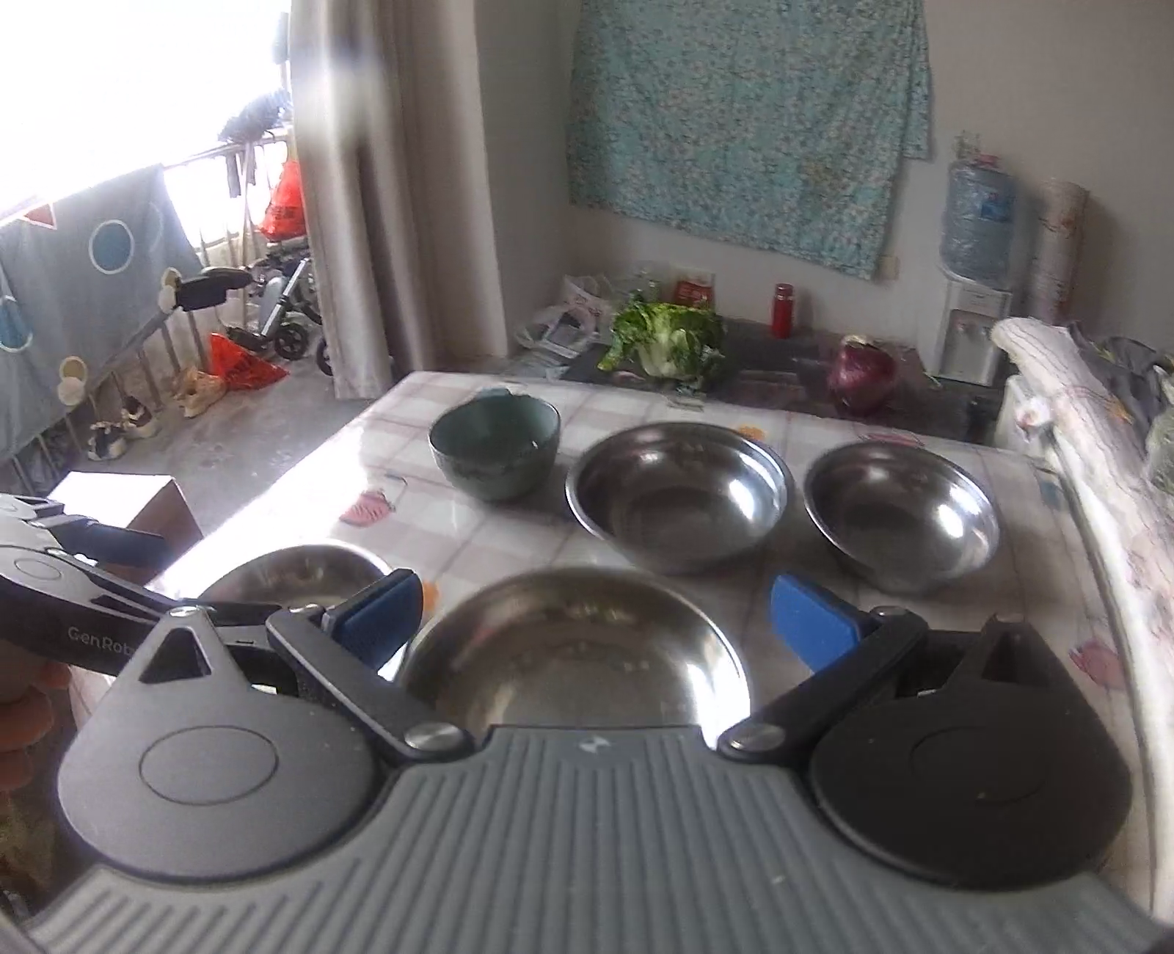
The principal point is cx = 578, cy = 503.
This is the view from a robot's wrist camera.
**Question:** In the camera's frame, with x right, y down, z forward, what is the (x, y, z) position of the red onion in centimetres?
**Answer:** (33.3, -8.3, 62.2)

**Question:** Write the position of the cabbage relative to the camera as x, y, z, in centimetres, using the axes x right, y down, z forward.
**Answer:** (10.6, -14.0, 70.7)

